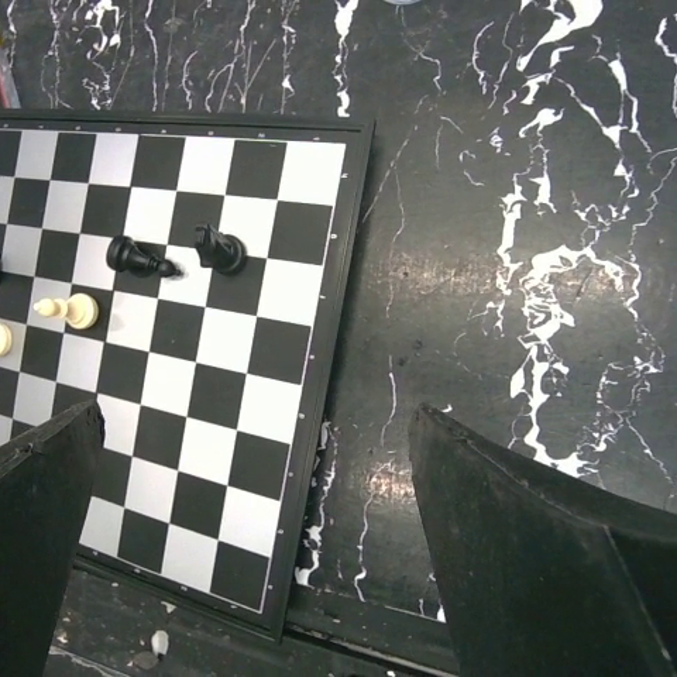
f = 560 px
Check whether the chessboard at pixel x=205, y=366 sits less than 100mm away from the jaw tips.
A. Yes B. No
B
